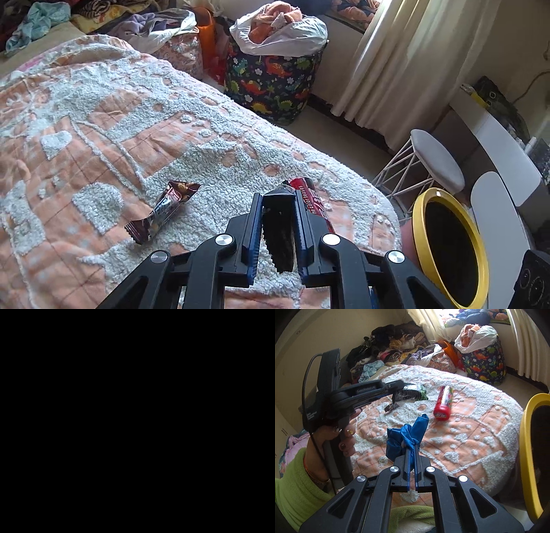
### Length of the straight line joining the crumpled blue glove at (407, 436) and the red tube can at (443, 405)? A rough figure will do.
Straight-line distance, the crumpled blue glove at (407, 436) to the red tube can at (443, 405): 111 millimeters.

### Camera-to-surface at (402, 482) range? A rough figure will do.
From the lens, the surface at (402, 482) is about 69 millimeters away.

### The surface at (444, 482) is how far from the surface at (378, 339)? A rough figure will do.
A straight line from the surface at (378, 339) to the surface at (444, 482) would be 1824 millimeters long.

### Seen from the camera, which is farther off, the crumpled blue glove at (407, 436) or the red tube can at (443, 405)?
For the crumpled blue glove at (407, 436) versus the red tube can at (443, 405), the deeper object is the red tube can.

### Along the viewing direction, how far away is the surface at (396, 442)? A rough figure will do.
From the lens, the surface at (396, 442) is about 134 millimeters away.

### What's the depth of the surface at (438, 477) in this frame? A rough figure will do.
Along the camera's viewing axis, the surface at (438, 477) is 68 millimeters out.

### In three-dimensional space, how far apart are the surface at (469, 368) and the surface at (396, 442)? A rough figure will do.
The surface at (469, 368) and the surface at (396, 442) are 1181 millimeters apart.

